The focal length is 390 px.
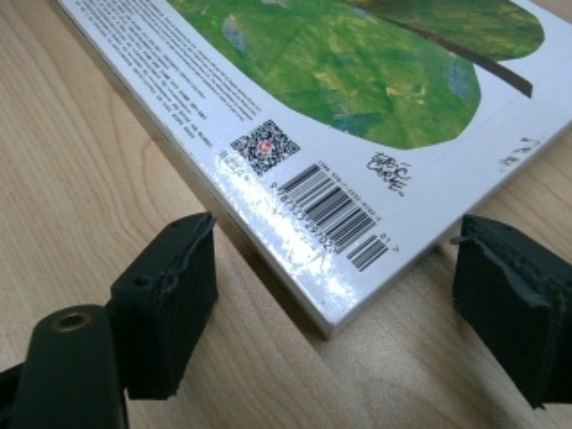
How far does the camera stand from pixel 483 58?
124 mm

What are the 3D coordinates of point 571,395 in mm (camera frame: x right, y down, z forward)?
(49, 31, 64)

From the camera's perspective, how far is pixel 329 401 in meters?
0.094

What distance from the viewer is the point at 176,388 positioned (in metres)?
0.068

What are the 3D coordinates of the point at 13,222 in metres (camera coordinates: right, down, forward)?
(-0.082, 0.002, 0.119)

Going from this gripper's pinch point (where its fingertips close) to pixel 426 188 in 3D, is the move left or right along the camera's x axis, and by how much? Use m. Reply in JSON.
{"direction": "right", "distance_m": 0.025}

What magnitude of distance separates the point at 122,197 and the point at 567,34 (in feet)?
0.517

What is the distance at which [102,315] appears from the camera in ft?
0.201

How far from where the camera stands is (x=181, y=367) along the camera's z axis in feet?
0.231

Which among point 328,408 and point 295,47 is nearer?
point 328,408

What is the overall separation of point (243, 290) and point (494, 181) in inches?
2.99

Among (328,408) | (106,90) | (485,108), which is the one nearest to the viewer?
(328,408)

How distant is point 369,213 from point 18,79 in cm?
13.8

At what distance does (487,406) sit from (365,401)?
3.0cm

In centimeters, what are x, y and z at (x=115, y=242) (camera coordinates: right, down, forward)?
(-5.0, 0.8, 11.5)

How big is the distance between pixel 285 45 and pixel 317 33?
12 mm

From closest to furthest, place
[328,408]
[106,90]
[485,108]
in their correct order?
1. [328,408]
2. [485,108]
3. [106,90]

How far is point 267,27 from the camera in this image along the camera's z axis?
13.3cm

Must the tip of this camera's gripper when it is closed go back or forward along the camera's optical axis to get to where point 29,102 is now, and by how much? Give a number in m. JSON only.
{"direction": "forward", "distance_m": 0.028}

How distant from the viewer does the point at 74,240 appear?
116 mm

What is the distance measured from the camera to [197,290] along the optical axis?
0.079 m

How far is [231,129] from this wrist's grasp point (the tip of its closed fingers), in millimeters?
43

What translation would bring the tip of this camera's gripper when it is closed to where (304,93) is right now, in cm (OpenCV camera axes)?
(-0.7, -4.4, 0.8)

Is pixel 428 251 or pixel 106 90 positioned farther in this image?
pixel 106 90

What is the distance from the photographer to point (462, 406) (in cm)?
9.3

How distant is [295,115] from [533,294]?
7.8 centimetres
